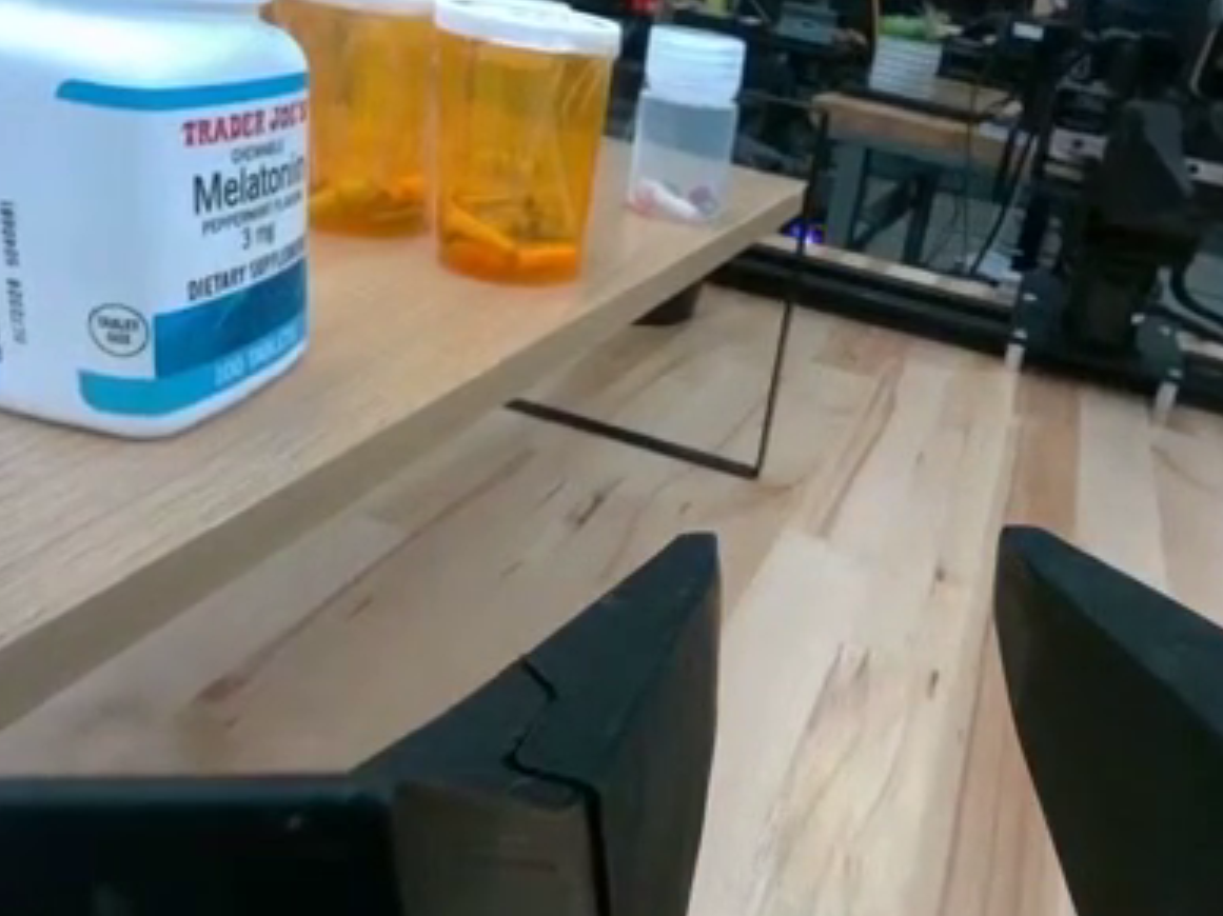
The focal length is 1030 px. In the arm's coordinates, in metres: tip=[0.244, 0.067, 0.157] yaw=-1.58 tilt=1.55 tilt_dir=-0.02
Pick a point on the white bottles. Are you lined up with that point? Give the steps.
White bottles: at (115, 168)
Going straight down, the gripper lands: below the image
Offset right in the image ≈ -0.106 m
Offset up in the image ≈ 0.051 m
Image right, in the arm's axes = (cos(yaw), sin(yaw)) = (cos(-1.58), sin(-1.58)) = (-0.009, -1.000)
Image up, in the arm's axes = (-sin(yaw), cos(yaw)) = (1.000, -0.009)
Move = offset right · image right + offset up · image up = -0.106 · (-0.009, -1.000) + 0.051 · (1.000, -0.009) = (0.052, 0.106) m
Target = tip + move = (0.244, 0.067) + (0.052, 0.106) = (0.296, 0.173) m
Distance to move = √(0.052² + 0.106²) = 0.118 m
Lined up (within 0.02 m)? 0.118 ≥ 0.02, so no
